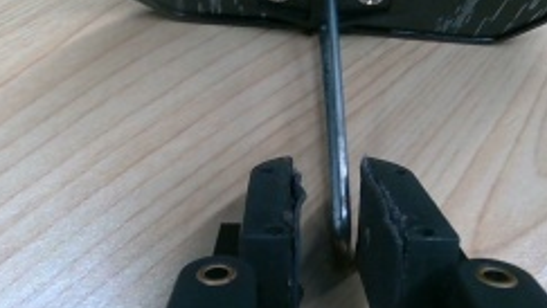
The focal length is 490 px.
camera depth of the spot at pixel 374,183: 8.7 centimetres
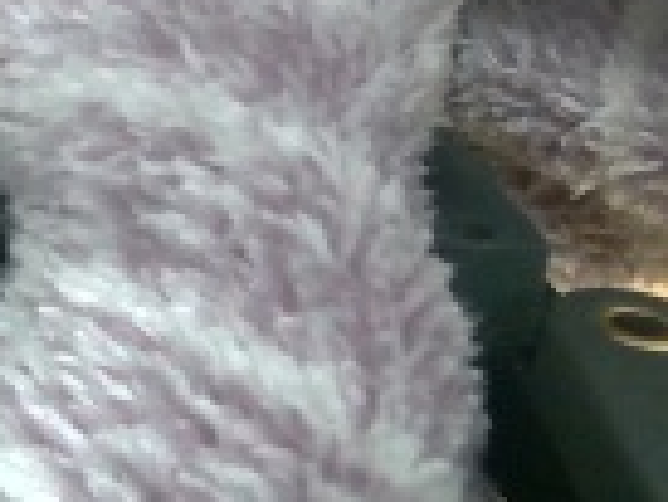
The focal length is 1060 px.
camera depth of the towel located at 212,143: 7.5 centimetres
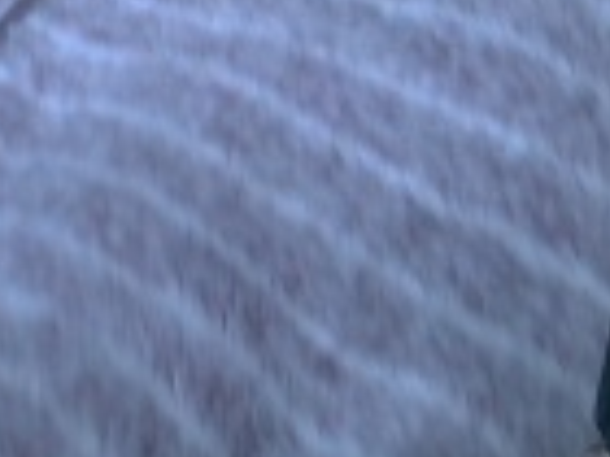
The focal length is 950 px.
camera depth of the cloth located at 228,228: 12.9 centimetres
